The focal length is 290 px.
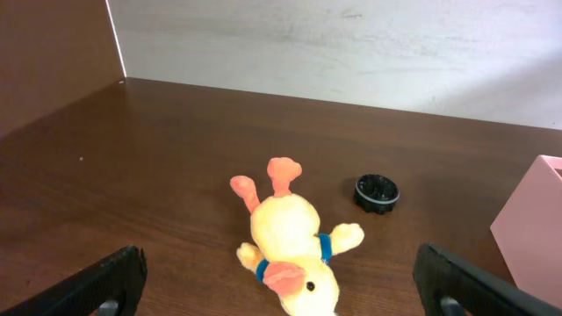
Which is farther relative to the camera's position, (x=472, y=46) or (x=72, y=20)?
(x=72, y=20)

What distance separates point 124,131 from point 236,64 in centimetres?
27.1

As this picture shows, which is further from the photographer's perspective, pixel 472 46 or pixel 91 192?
pixel 472 46

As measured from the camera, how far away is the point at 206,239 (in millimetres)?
306

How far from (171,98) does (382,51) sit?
439 mm

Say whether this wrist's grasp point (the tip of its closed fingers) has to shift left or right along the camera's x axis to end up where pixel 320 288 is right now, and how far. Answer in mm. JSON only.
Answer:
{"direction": "right", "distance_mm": 30}

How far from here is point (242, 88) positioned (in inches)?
25.60

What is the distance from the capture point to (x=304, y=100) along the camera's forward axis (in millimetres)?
619

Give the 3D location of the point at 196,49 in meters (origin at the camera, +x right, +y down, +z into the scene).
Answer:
(-0.191, -0.241, 0.628)

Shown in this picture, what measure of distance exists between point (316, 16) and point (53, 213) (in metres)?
0.515

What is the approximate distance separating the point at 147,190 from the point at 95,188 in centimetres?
6.8

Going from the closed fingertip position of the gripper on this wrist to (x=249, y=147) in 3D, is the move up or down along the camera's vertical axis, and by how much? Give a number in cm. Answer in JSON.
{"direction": "up", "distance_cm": 5.1}

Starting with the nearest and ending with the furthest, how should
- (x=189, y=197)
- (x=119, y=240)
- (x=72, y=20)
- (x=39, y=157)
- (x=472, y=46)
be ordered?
(x=119, y=240), (x=189, y=197), (x=39, y=157), (x=472, y=46), (x=72, y=20)

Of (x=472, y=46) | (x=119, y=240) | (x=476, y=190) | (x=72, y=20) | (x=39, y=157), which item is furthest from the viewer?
(x=72, y=20)

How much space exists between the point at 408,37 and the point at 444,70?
0.312ft

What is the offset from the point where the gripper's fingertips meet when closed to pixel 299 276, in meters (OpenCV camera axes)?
(0.014, 0.057, 0.123)

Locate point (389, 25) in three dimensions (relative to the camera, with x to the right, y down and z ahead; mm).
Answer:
(195, -244, 517)

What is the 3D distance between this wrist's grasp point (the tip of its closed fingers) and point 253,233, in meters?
0.169

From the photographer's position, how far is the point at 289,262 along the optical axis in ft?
0.739

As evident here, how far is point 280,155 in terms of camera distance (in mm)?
441

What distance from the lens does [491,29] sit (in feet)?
1.589

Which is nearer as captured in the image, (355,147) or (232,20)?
(355,147)

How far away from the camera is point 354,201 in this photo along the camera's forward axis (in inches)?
14.31

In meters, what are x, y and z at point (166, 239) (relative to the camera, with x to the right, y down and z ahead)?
(-0.125, 0.086, 0.305)

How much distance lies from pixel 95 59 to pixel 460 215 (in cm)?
74.1

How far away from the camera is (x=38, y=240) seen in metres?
0.297

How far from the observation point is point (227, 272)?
10.81 inches
